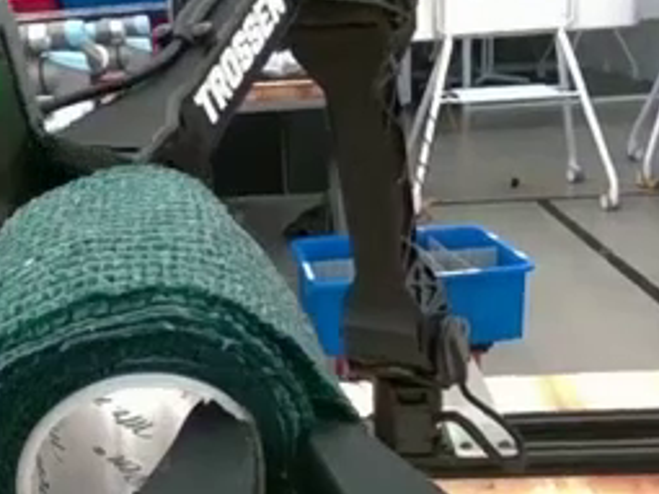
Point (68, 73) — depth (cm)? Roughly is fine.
239 centimeters
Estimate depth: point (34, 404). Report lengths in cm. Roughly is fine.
10 centimeters
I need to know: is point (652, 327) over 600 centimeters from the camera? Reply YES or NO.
NO
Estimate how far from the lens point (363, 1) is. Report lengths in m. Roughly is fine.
0.49 meters
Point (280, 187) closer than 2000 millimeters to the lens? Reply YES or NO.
NO
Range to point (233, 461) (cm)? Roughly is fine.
8 centimeters
